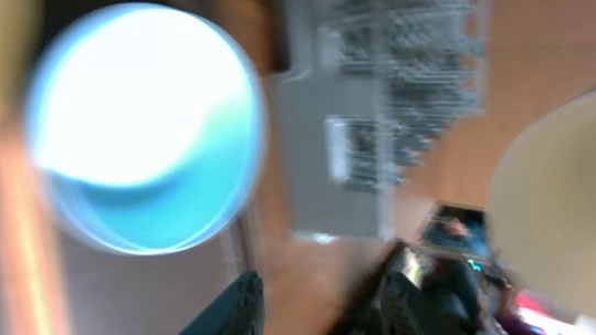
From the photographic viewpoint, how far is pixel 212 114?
0.769 feet

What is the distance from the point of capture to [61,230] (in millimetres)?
189

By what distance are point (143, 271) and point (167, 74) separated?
122mm

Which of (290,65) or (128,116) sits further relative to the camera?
(290,65)

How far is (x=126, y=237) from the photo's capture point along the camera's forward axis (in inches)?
6.80

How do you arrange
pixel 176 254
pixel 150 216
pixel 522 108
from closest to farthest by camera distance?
pixel 150 216 → pixel 176 254 → pixel 522 108

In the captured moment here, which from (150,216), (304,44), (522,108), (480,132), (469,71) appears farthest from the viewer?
(480,132)

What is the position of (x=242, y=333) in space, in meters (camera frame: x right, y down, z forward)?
(-0.011, 0.035, 0.076)

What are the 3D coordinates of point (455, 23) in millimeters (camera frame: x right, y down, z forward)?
(280, -256, 617)

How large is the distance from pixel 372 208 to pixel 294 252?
0.11 metres

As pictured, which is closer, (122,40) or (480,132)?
(122,40)

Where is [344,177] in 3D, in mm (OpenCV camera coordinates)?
(40, 8, 310)

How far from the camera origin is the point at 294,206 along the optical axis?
348mm

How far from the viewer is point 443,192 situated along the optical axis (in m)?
0.93

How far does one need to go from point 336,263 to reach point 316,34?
0.29 metres

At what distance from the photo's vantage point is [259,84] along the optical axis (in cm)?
29.9

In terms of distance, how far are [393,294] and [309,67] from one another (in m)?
0.23

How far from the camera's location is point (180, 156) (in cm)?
23.6

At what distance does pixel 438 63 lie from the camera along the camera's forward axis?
61.6cm

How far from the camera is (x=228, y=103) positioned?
227mm

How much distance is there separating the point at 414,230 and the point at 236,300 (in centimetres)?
72.7

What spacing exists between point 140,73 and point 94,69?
0.092ft
